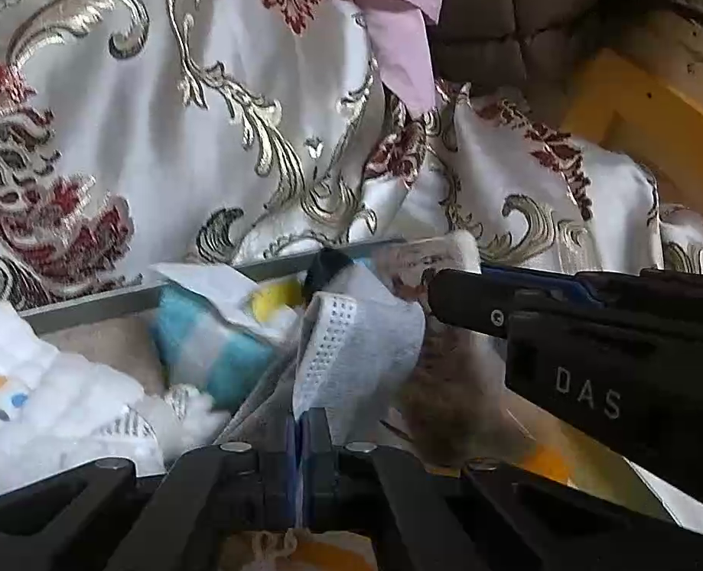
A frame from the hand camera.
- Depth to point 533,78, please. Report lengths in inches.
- 20.3 in
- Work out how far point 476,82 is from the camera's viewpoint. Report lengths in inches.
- 20.6 in
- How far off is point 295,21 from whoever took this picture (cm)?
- 33.7 cm
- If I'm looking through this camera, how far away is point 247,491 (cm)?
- 10.2 cm
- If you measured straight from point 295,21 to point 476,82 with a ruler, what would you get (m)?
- 0.245 m
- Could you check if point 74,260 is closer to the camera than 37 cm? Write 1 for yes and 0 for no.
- 1
